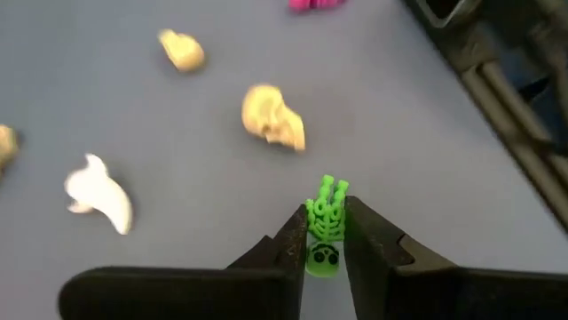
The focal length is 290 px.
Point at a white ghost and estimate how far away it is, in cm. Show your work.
Position in the image: (100, 195)
Endpoints: (68, 176), (131, 205)
Apparent span = √((131 − 68)² + (205 − 176)²) = 69 px
True span ≈ 2.9 cm
Depth = focal length × true span / apparent span = 290 × 2.9 / 69 = 12.2 cm
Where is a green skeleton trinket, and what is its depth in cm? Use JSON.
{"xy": [326, 223], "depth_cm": 10.0}
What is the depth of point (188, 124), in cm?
14.0
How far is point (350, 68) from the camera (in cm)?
14.9
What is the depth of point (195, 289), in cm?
3.5
